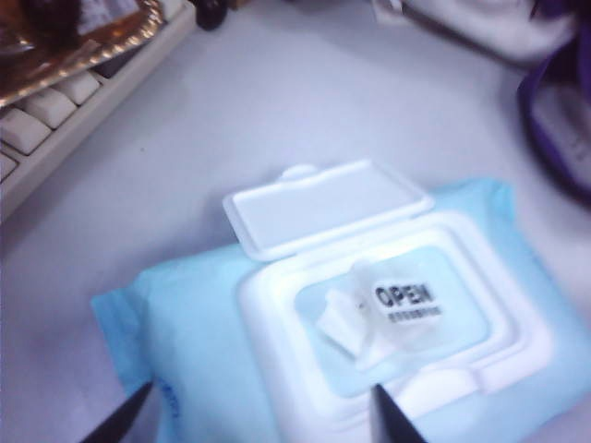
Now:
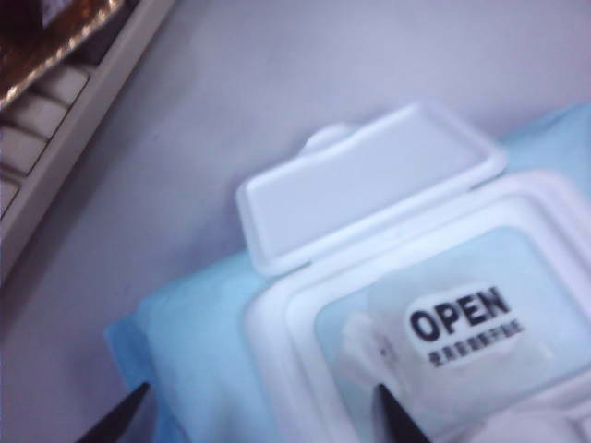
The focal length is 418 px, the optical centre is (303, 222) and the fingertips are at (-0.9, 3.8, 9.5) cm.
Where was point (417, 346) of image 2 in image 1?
[380, 307]
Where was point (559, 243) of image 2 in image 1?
[466, 261]
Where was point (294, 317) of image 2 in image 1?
[282, 290]
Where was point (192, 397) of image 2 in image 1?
[187, 351]
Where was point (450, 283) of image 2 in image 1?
[398, 275]
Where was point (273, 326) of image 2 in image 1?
[265, 297]
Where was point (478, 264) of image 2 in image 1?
[414, 267]
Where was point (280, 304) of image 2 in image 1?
[270, 281]
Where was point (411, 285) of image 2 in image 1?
[373, 272]
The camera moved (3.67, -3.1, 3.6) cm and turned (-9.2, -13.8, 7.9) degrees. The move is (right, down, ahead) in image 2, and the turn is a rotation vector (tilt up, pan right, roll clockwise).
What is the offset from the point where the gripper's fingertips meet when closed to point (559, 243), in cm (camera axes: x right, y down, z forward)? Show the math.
Match in image 1: (466, 261)
Lens distortion: small
With the camera's turn undone = (466, 261) rotated by (9.2, 13.8, -7.9) degrees = (597, 161)
Disparity in y = 161 - 243 = -82 px
Pixels from centre = 161 - 222 = -61 px
Depth = (focal length · move down - pixels from centre · move ahead) / disparity = (418 · (-3.1) - (-61) · 3.6) / (-82) = (-1295.8 - (-219.6)) / (-82) = -1076.2 / (-82) = 13.1 cm
Right of the camera = (x - centre x) · depth / focal length = (559 - 303) · 13.1 / 418 = 8.0 cm
Down from the camera = (y - centre y) · depth / focal length = (243 - 222) · 13.1 / 418 = 0.7 cm
From the fingertips = (right, down, depth) - fingertips = (8.0, 0.7, 13.1) - (-0.9, 3.8, 9.5) = (8.9, -3.1, 3.6) cm
Would the fingertips close on that exact spot? no
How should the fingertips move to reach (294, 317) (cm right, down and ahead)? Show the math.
Match in image 1: (282, 290)
Lens distortion: small
With the camera's turn undone = (282, 290) rotated by (9.2, 13.8, -7.9) degrees = (388, 218)
Disparity in y = 218 - 317 = -99 px
Pixels from centre = 218 - 222 = -4 px
Depth = (focal length · move down - pixels from centre · move ahead) / disparity = (418 · (-3.1) - (-4) · 3.6) / (-99) = (-1295.8 - (-14.4)) / (-99) = -1281.4 / (-99) = 12.9 cm
Right of the camera = (x - centre x) · depth / focal length = (294 - 303) · 12.9 / 418 = -0.3 cm
Down from the camera = (y - centre y) · depth / focal length = (317 - 222) · 12.9 / 418 = 2.9 cm
From the fingertips = (right, down, depth) - fingertips = (-0.3, 2.9, 12.9) - (-0.9, 3.8, 9.5) = (0.6, -0.9, 3.4) cm
Would the fingertips close on that exact spot? no
